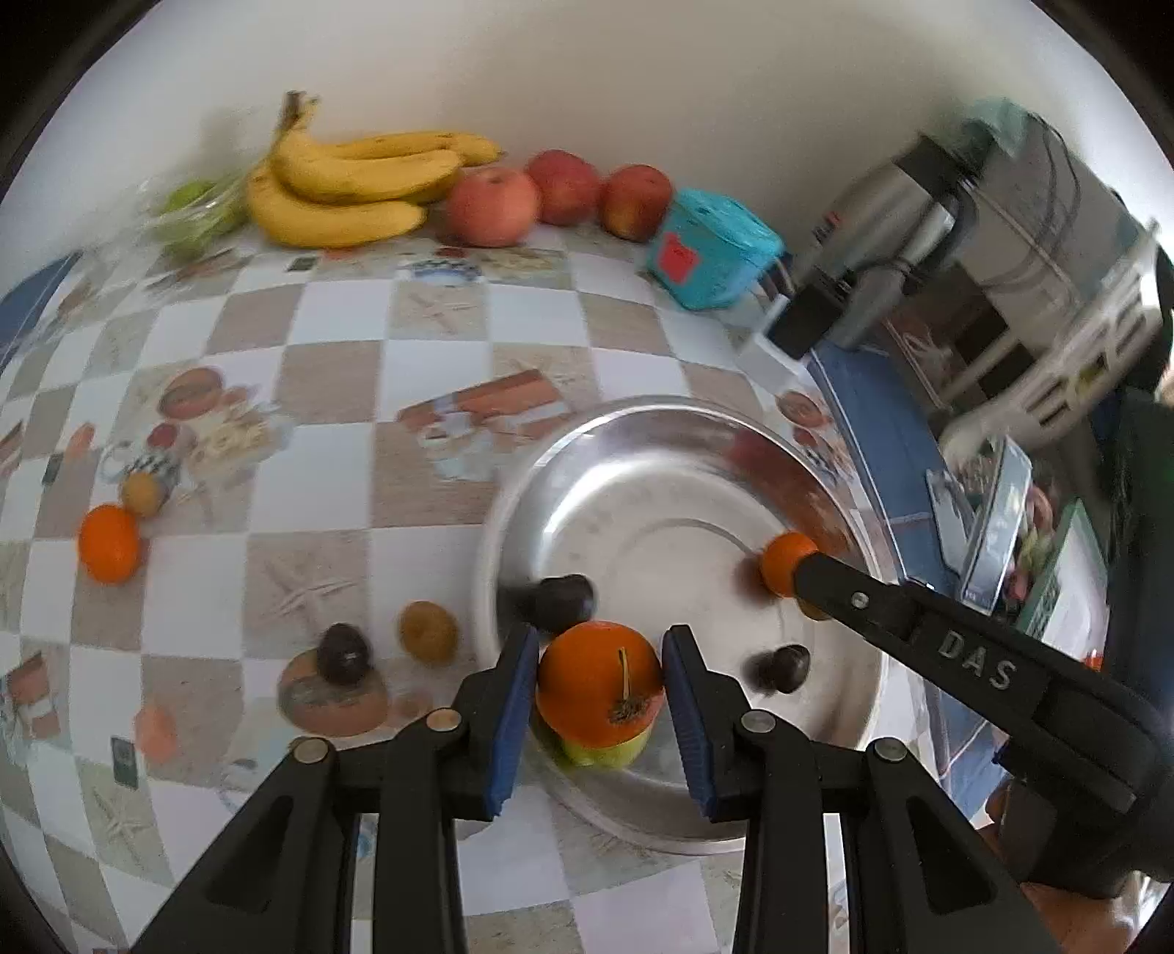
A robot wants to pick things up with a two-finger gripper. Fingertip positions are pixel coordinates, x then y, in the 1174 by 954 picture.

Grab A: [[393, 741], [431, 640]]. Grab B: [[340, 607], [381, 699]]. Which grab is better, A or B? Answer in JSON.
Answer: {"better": "B", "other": "misses"}

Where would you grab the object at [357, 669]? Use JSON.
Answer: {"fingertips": [[326, 707], [369, 609]]}

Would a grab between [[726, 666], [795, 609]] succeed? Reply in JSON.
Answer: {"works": false, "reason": "slips"}

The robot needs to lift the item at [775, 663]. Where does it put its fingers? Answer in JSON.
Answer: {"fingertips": [[769, 637], [786, 703]]}

